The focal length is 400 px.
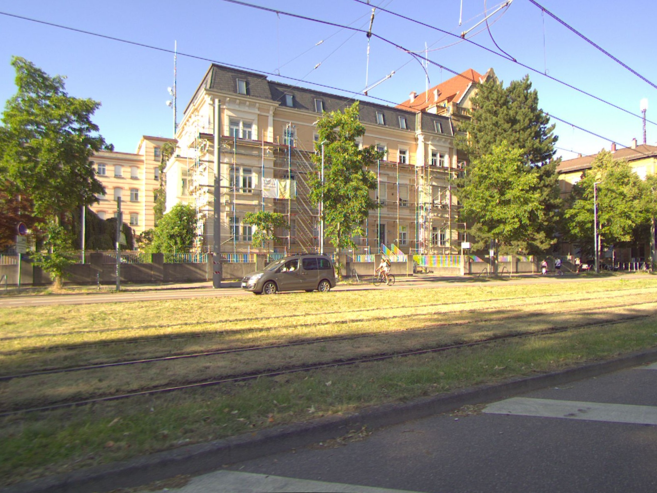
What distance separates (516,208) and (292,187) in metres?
18.7

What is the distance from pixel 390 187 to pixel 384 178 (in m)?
1.20

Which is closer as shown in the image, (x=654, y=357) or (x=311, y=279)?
(x=654, y=357)

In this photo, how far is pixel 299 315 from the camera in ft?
32.8

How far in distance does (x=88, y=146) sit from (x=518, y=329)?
65.4 ft

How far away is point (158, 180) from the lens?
60.2 m

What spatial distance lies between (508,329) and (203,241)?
30916mm

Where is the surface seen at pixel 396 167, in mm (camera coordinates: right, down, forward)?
(7609, -8604, 46374)

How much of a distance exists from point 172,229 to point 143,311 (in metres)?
22.8

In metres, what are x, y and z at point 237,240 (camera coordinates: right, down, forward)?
(-8.17, -0.53, 35.72)

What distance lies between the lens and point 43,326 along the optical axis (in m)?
8.61

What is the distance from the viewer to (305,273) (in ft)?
60.9

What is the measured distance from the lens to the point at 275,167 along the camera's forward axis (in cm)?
3717

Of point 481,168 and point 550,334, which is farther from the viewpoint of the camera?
point 481,168

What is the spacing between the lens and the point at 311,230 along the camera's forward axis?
134ft

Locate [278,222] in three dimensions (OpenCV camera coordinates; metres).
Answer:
(-4.04, -1.88, 32.22)

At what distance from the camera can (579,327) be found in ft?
28.6

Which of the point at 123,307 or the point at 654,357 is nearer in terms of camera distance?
the point at 654,357

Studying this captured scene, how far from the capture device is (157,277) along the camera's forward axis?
24.9 m

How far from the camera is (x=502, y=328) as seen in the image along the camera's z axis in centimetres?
859

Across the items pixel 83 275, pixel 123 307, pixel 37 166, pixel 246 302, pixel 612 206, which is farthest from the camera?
pixel 612 206

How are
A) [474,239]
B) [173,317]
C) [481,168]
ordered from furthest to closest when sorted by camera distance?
[474,239] > [481,168] > [173,317]

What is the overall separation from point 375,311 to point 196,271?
18111mm
